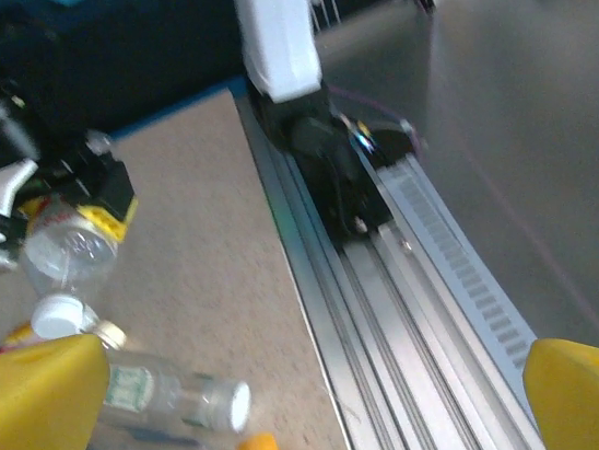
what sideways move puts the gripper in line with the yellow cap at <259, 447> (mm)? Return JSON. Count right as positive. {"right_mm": -38}
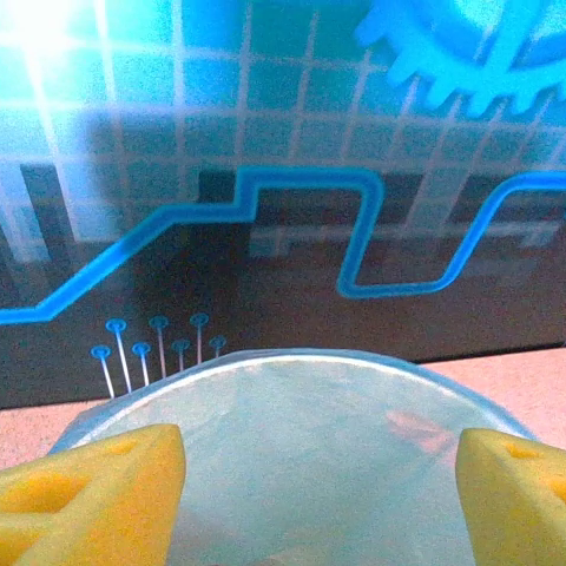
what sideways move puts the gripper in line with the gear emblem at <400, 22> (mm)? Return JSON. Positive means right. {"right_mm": 46}
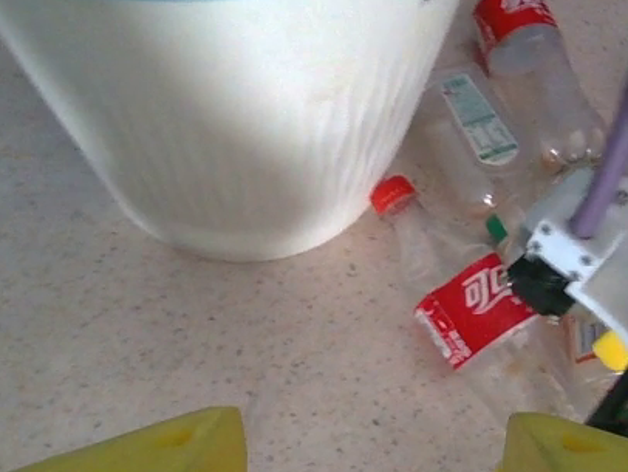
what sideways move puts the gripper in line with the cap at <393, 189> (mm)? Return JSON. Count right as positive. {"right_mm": 12}
